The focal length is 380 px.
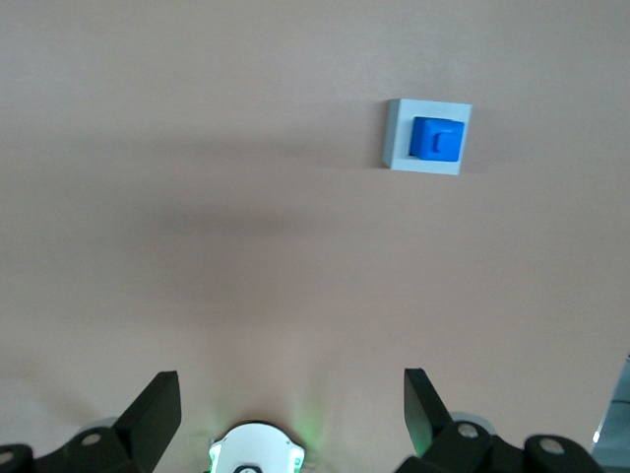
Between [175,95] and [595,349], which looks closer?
[175,95]

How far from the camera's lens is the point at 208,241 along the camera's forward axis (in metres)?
0.62

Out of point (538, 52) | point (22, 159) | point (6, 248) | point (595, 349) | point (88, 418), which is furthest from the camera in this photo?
point (88, 418)

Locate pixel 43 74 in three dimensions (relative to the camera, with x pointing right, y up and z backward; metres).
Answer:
(-0.392, 0.231, -0.534)

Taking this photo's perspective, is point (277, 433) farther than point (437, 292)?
Yes

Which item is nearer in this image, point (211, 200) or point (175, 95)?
point (175, 95)

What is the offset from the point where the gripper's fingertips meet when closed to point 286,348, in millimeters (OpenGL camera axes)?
(-49, -149, -534)

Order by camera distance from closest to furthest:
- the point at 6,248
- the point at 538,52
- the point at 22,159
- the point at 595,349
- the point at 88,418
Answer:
the point at 538,52, the point at 22,159, the point at 6,248, the point at 595,349, the point at 88,418

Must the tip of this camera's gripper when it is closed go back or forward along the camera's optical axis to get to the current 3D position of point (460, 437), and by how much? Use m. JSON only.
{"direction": "back", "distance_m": 0.062}

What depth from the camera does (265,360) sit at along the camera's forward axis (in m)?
0.70

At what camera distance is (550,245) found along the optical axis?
62.2 centimetres

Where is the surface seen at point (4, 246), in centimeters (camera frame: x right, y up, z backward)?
(-52.1, -1.6, -62.2)

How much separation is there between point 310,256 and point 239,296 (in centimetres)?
14.3

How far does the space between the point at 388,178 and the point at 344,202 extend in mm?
77

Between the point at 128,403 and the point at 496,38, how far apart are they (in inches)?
34.82

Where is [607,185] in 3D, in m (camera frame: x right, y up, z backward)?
(0.452, 0.081, -0.588)

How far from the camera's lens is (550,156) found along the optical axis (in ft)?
1.88

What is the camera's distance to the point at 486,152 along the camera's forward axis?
1.874 feet

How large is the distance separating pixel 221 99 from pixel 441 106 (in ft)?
1.00

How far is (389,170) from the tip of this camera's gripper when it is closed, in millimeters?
469

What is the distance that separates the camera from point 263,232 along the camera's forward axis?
61.4 centimetres

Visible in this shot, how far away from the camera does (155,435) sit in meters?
0.12

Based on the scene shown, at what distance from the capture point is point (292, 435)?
0.76 metres

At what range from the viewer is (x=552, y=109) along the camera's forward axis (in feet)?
1.81

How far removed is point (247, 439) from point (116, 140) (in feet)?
1.89

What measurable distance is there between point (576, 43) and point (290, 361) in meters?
0.67

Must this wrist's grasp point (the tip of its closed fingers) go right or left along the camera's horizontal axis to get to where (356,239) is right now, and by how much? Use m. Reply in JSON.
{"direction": "right", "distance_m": 0.071}
